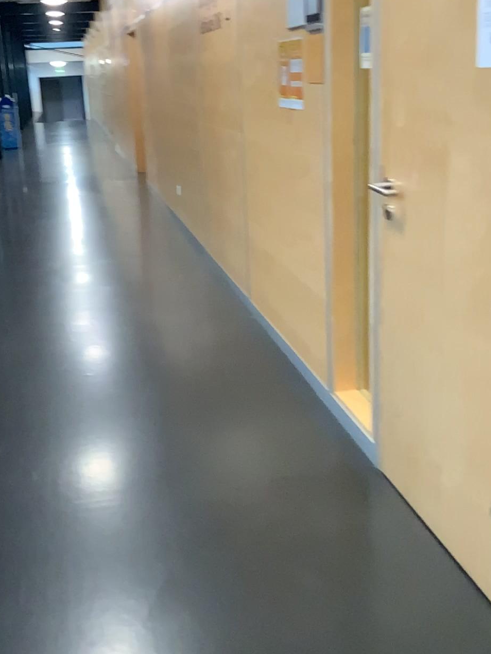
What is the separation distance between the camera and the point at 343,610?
2330mm

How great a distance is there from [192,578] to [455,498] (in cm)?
79

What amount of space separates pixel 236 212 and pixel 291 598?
9.71ft

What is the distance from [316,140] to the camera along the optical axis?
3480 mm

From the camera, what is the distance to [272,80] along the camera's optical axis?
13.1ft

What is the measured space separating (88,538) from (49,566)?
0.18 metres

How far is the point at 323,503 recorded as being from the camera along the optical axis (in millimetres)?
2894

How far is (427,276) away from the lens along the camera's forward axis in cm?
252

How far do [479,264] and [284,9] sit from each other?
1.98 metres

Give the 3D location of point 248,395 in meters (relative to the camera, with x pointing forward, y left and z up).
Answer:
(3.80, -0.01, -0.31)

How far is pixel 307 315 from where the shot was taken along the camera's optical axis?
150 inches

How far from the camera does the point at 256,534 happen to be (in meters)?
2.71

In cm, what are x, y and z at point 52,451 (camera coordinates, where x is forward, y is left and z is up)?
(332, 76, -49)

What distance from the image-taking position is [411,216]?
8.51 feet

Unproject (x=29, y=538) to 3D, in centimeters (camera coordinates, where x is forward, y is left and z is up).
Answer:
(270, 69, -68)

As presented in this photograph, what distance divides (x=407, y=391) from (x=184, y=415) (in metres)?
1.16

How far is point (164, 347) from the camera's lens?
445 centimetres
